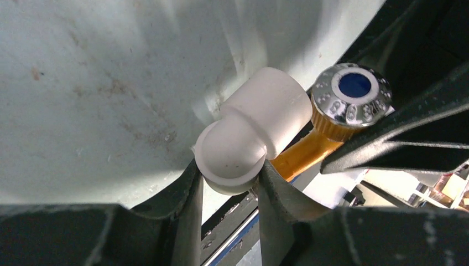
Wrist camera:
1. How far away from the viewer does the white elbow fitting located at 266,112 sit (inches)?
I'd say 4.0 in.
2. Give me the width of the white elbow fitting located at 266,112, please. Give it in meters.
The white elbow fitting located at 266,112: about 0.033 m.
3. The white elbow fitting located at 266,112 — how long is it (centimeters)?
About 6.0 cm, I think.
